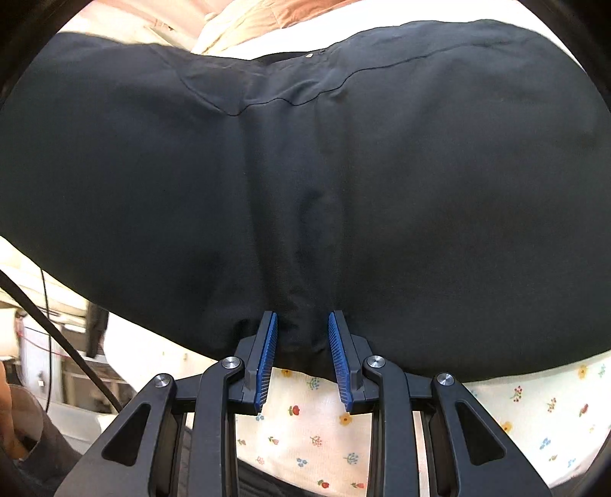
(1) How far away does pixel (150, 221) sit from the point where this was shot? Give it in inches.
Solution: approximately 4.3 in
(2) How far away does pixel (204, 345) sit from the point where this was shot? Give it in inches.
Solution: approximately 4.5 in
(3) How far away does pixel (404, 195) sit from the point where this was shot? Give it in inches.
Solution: approximately 4.3 in
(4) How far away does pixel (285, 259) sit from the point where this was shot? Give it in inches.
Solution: approximately 4.9 in
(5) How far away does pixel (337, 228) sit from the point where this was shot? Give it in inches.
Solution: approximately 4.9 in
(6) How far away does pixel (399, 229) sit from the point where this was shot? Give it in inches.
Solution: approximately 4.3 in
